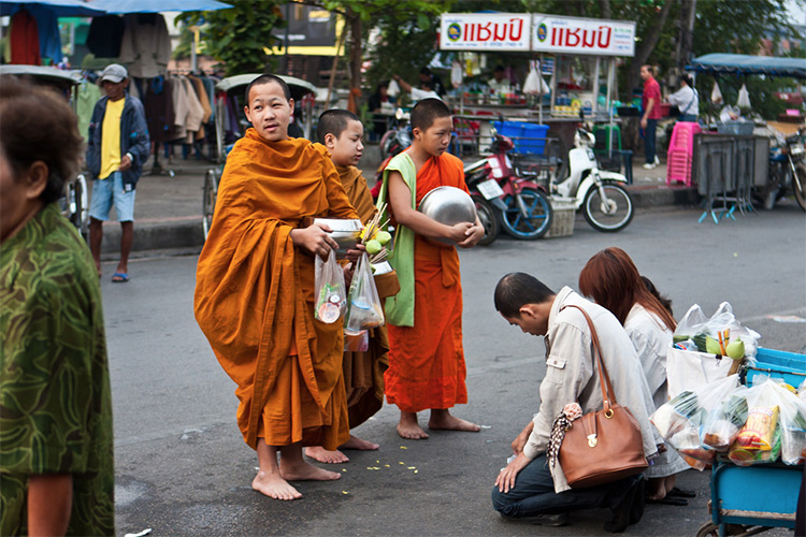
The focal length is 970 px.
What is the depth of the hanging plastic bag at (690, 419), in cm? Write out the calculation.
Edge pixels: (737, 375), (669, 444)
Real size ≈ 29.8 cm
Size in the image = √((737 − 669)² + (444 − 375)²) = 97 px
Depth = focal length × real size / size in the image = 970 × 29.8 / 97 = 298.0 cm
